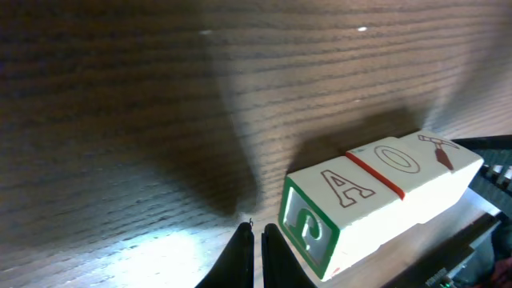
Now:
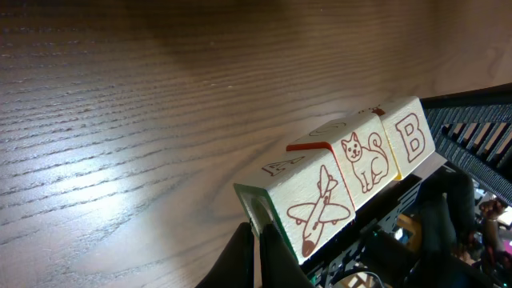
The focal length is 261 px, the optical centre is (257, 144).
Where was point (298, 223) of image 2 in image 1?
moved
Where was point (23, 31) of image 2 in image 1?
[75, 119]
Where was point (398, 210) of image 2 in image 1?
[468, 259]
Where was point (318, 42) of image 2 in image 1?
[474, 84]
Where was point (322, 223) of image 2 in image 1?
moved
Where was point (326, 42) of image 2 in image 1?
[482, 84]
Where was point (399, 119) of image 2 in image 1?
moved
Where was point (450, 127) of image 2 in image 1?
moved
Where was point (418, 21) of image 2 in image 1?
out of view
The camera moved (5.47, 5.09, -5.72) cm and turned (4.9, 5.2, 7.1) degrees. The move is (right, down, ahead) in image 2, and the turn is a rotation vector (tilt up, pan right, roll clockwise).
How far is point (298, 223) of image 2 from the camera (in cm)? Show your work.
In image 1: it moved, so can't triangulate
Depth by eye ≈ 8.6 cm
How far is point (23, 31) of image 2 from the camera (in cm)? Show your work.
In image 1: (75, 119)
Lens distortion: small
Corrected for the turn = (75, 119) rotated by (-4.9, -5.2, -7.1) degrees = (37, 166)
Disparity in y = 166 - 31 = 135 px
Pixels from centre = 166 - 144 = 22 px
Depth = (focal length × move down - pixels from centre × move ahead) / disparity = (261 × 5.09 - 22 × (-5.72)) / 135 = (1328.49 - (-125.84)) / 135 = 1454.33 / 135 = 10.8 cm
